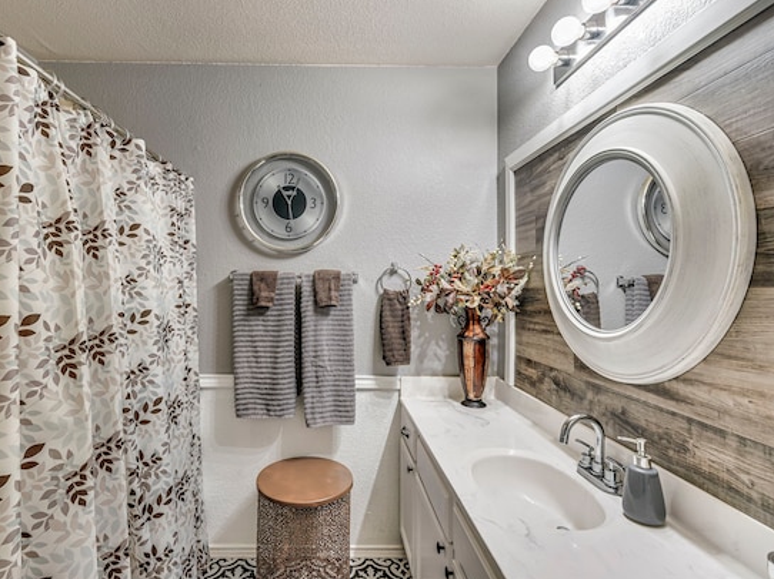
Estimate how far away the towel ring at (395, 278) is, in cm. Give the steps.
Opposite edges: (375, 281), (412, 281)
Real span ≈ 18.4 cm
Span in the image = 412 − 375 = 37 px
Focal length ≈ 360 px
Distance = focal length × real span / span in the image = 360 × 18.4 / 37 = 179.0 cm
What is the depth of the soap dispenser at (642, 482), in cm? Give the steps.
Opposite edges: (639, 437), (645, 526)
Real span ≈ 20.8 cm
Span in the image = √((645 − 639)² + (526 − 437)²) = 89 px
Distance = focal length × real span / span in the image = 360 × 20.8 / 89 = 84.1 cm
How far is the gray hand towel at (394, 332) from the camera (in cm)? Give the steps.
Opposite edges: (395, 290), (394, 366)
Real span ≈ 37.2 cm
Span in the image = √((395 − 394)² + (366 − 290)²) = 76 px
Distance = focal length × real span / span in the image = 360 × 37.2 / 76 = 176.2 cm
